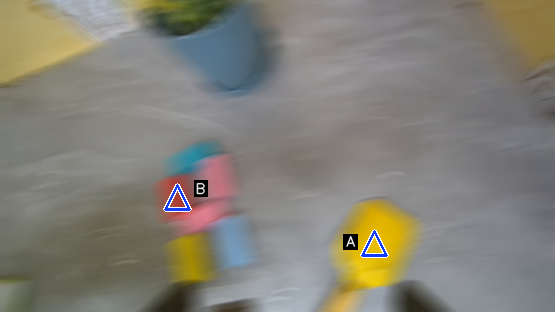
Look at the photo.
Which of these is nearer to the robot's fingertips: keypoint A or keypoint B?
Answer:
keypoint A
